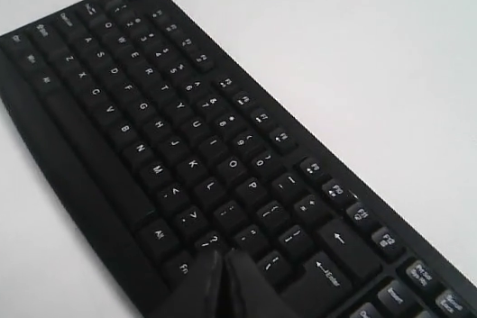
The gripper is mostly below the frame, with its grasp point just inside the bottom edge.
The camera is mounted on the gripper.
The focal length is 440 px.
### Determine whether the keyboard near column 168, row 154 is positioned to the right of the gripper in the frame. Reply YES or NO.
NO.

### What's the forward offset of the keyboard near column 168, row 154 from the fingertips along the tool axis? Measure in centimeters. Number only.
15.3

